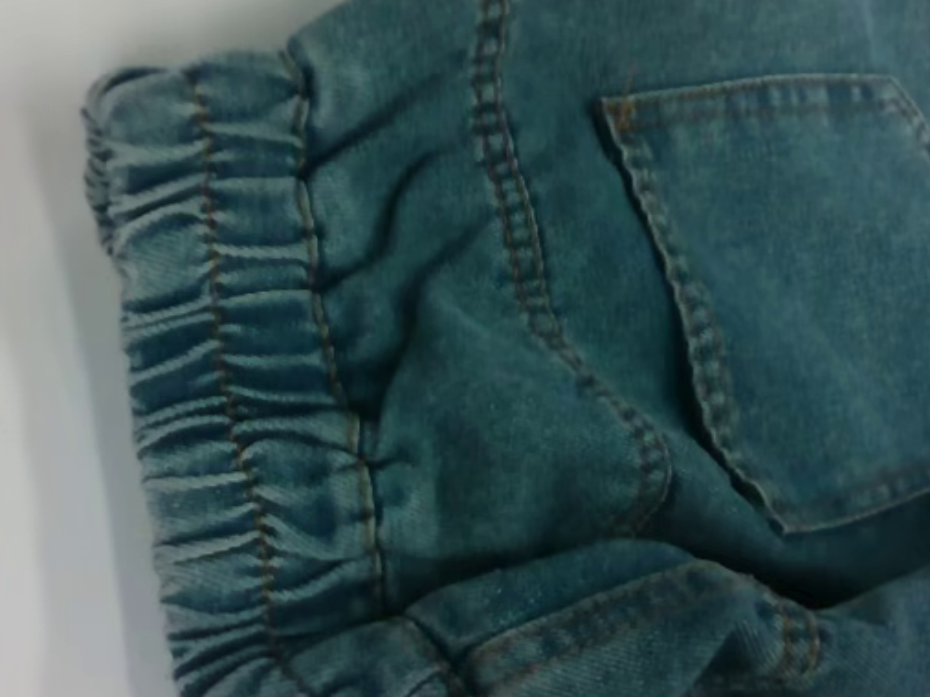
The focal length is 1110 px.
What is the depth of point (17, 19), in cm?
22.4
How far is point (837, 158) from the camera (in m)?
0.312
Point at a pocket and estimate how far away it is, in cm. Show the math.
Position in the image: (837, 272)
Edges: (770, 77), (905, 501)
Apparent span = √((905 - 770)² + (501 - 77)²) = 445 px
True span ≈ 12.4 cm
Distance = focal length · true span / apparent span = 1110 · 12.4 / 445 = 30.9 cm
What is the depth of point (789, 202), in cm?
30.1
